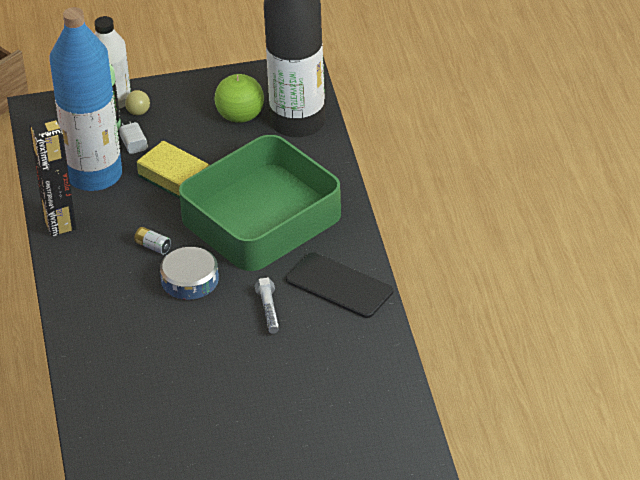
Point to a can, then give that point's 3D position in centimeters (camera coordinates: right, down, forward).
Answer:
(189, 273), at (-19.1, 4.9, 336.4)

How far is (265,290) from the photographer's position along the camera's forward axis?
3.353m

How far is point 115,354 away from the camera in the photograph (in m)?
3.296

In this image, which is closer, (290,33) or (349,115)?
(290,33)

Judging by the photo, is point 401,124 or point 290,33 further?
point 401,124

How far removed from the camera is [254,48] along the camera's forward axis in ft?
15.795

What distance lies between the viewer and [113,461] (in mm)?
3145

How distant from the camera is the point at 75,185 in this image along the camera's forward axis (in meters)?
3.562

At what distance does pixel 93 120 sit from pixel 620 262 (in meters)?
1.254

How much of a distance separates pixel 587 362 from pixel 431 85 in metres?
0.837

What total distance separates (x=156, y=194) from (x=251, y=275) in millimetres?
240

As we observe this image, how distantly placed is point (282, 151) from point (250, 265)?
0.768 feet

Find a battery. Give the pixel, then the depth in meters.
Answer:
[152,240], 3.436 meters

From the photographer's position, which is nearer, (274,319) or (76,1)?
(274,319)

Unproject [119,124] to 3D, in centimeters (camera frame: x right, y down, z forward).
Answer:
(-32.0, -18.5, 366.4)

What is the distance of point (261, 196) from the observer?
11.585 feet

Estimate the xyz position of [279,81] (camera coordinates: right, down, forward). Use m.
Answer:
(-0.063, -0.247, 3.568)

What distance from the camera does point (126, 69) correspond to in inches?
144.54

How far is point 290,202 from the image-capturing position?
11.544 feet
